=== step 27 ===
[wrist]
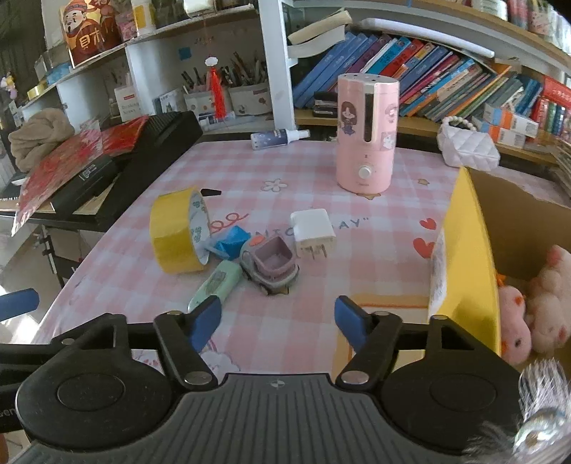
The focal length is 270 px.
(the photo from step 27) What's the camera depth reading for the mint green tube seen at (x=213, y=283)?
255 millimetres.
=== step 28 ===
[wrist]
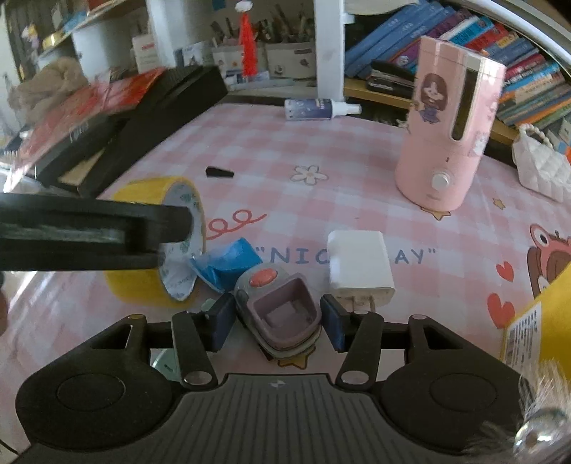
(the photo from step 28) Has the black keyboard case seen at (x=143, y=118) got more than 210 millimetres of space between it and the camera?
Yep.
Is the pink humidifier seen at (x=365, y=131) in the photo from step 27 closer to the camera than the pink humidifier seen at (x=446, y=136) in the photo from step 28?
Nope.
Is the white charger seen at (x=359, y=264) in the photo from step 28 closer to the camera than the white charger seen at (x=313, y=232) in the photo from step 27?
Yep.
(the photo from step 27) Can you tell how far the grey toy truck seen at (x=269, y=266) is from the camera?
254 millimetres.
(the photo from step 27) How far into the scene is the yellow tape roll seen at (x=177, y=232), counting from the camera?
244 millimetres.
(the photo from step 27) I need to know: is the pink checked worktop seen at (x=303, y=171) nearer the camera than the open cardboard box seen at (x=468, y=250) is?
Nope.
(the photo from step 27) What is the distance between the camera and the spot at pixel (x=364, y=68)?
471 millimetres.
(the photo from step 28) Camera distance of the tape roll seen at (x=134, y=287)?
148 millimetres.
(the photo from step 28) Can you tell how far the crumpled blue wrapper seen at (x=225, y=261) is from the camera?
185 millimetres.
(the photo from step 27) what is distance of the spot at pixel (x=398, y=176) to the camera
406 millimetres.
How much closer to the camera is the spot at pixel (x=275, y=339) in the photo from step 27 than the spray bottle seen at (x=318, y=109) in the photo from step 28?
141 millimetres.
